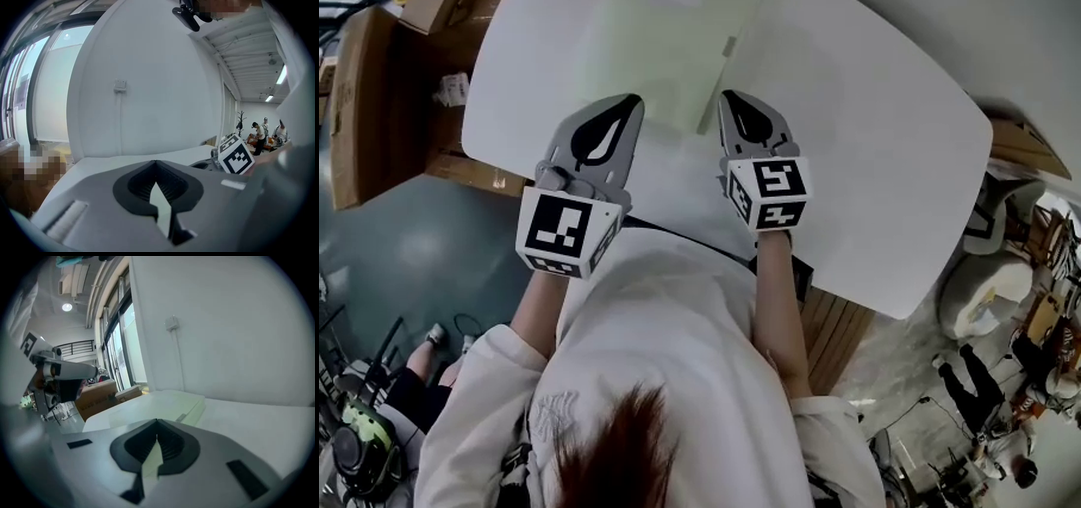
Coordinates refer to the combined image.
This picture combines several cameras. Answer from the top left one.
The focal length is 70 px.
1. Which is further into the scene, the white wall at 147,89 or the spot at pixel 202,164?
the white wall at 147,89
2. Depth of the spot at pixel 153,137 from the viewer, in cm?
60.7 cm
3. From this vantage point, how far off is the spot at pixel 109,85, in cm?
42.0 cm
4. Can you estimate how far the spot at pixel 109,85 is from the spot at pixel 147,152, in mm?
586 mm
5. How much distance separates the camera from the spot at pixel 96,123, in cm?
41.4 cm
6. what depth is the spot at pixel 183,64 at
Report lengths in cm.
67.5 cm
